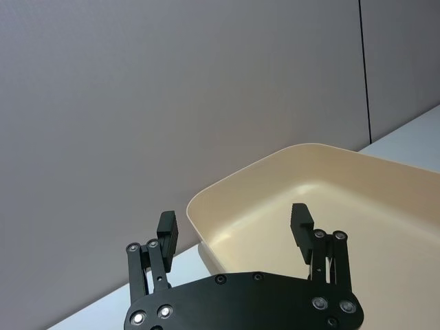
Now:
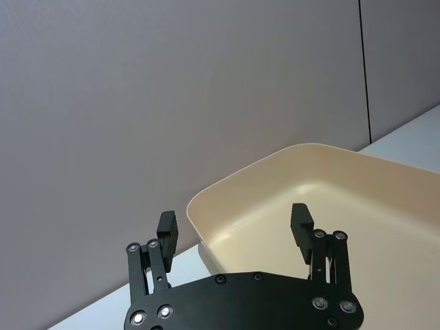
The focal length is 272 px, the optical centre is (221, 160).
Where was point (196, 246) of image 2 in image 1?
[196, 246]
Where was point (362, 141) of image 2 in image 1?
[362, 141]
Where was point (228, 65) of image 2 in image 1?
[229, 65]
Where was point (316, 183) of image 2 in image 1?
[316, 183]
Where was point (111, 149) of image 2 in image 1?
[111, 149]
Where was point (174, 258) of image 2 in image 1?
[174, 258]
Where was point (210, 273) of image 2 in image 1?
[210, 273]
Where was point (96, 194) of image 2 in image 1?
[96, 193]
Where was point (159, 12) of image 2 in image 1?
[159, 11]
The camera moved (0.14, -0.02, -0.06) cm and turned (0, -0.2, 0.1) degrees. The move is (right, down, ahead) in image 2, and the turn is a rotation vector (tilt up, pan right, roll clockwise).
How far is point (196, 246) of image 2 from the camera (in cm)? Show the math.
Same point in image 1: (196, 246)
Lens distortion: small
Without the rotation = (196, 246) rotated by (0, 0.2, -0.1) degrees = (197, 246)
Parallax in x = 197 − 196 = 1 px, too small to triangulate
Depth ≈ 41.9 cm
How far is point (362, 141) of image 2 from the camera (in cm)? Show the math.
Same point in image 1: (362, 141)
Lens distortion: small
Without the rotation = (362, 141) rotated by (0, 0.2, -0.1) degrees = (363, 141)
Parallax in x = 363 − 362 = 1 px, too small to triangulate
Depth ≈ 54.6 cm
